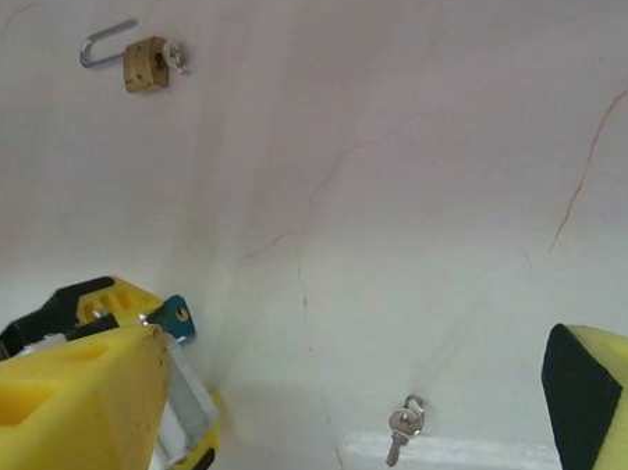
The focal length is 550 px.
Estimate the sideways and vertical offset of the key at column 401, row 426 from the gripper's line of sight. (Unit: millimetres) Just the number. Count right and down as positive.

[20, 145]

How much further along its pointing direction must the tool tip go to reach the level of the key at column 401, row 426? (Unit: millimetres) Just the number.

95

